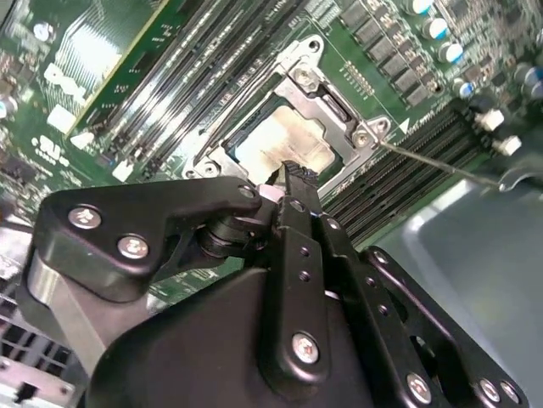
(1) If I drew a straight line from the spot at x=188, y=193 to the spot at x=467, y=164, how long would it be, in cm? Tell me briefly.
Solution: The Euclidean distance from the spot at x=188, y=193 to the spot at x=467, y=164 measures 17.2 cm.
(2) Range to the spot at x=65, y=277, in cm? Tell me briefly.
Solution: The depth of the spot at x=65, y=277 is 6.6 cm.
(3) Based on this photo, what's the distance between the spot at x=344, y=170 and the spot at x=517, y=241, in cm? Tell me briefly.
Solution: The estimated distance from the spot at x=517, y=241 to the spot at x=344, y=170 is 9.1 cm.
